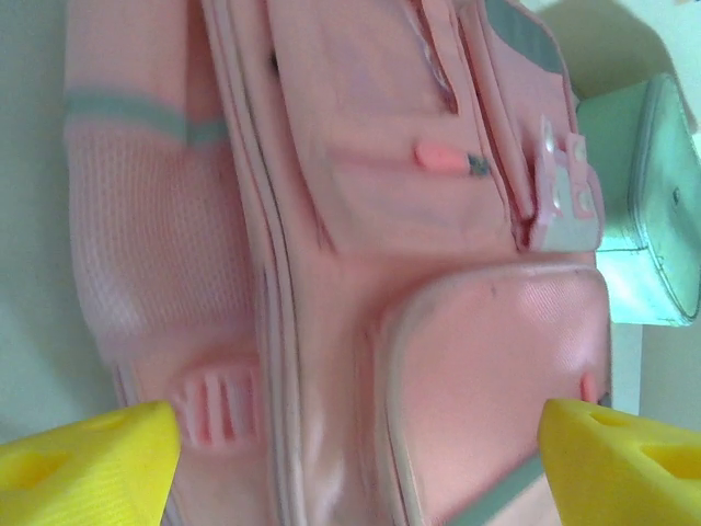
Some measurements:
What distance separates point column 39, row 152 from the camera? Report lengths in m. Use a full sentence. Point column 39, row 152 is at a depth of 0.18 metres.
Which lies at the greater depth: point column 53, row 34 or point column 401, row 476? Use a full sentence. Of the pair point column 53, row 34 and point column 401, row 476, the one farther out is point column 53, row 34.
Next, the distance between point column 95, row 310 and point column 501, row 406. Report lengths in m. Use a full sentence. distance from point column 95, row 310 to point column 501, row 406 is roughly 0.17 metres
Can you tell how far point column 390, row 26 is from the camera? Report lengths in m. Use a full sentence. The image puts point column 390, row 26 at a depth of 0.19 metres.
Depth to point column 501, row 406, please. Report lengths in m. Use a full sentence. From the lens, point column 501, row 406 is about 0.20 metres away.
Point column 390, row 26 from point column 39, row 152, distance? Report lengths in m. Use a full sentence. A string stretched from point column 390, row 26 to point column 39, row 152 would measure 0.16 metres.
Distance from point column 53, row 34 to point column 510, row 215? Report lengths in m. Use a full sentence. The distance of point column 510, row 215 from point column 53, row 34 is about 0.23 metres.
Along the viewing direction, how far away is point column 95, row 310? Report lengths in m. Use a full sentence. The estimated depth of point column 95, row 310 from the camera is 0.13 metres.
